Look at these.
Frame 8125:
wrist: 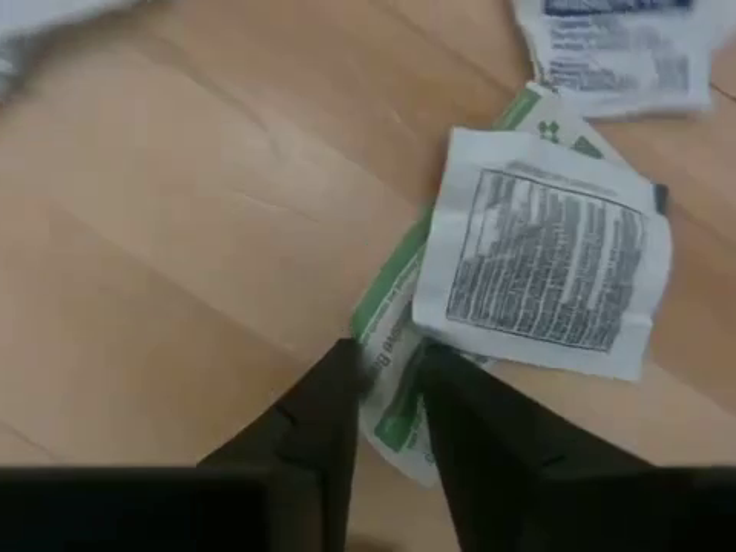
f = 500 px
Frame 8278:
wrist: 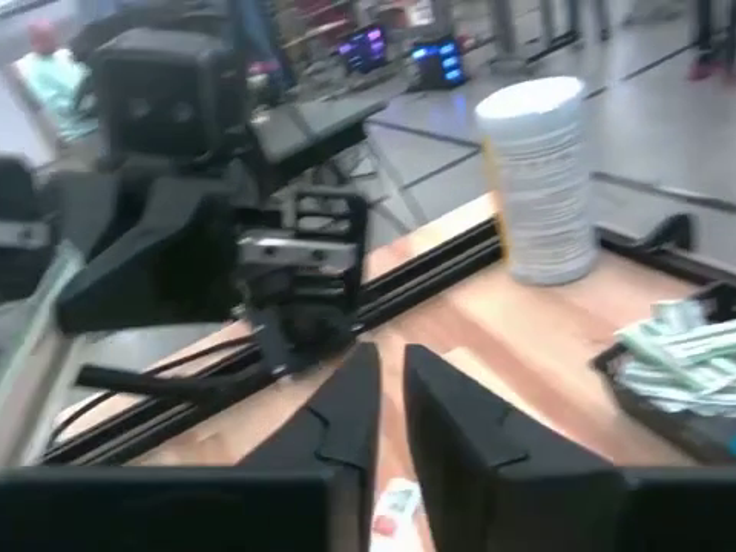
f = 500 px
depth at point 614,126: 303.7 cm
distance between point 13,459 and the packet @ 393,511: 35.2 cm
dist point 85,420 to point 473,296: 52.5 cm
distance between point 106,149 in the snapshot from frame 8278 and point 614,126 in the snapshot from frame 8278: 334.9 cm
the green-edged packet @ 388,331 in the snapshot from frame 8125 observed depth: 8.5 cm
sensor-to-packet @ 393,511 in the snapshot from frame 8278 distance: 41.3 cm
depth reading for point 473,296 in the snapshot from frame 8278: 62.8 cm
